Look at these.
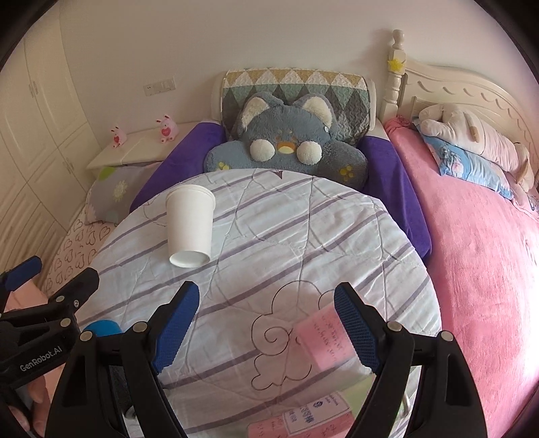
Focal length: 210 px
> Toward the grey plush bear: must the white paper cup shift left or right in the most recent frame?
Right
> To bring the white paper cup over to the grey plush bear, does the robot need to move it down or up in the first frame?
Up
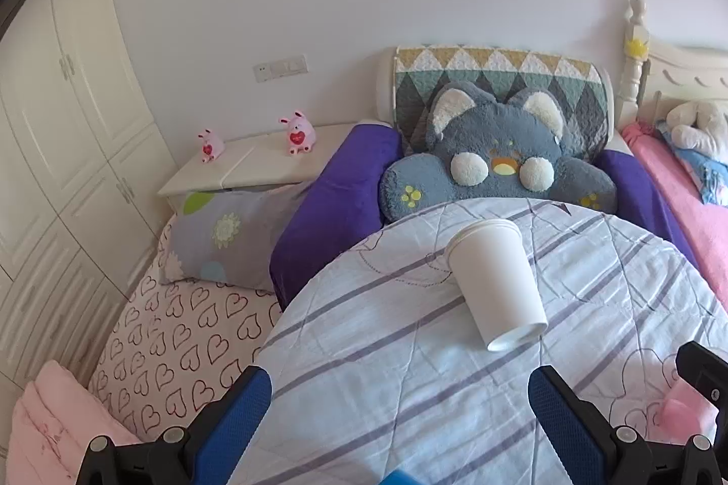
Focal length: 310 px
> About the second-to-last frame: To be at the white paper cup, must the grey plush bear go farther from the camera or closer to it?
Closer
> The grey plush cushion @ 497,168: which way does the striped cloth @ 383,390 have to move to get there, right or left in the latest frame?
Right
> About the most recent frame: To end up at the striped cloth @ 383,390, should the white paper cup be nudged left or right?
Left
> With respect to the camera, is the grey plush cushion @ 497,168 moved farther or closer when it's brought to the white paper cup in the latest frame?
Closer
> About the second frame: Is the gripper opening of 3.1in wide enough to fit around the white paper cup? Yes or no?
Yes
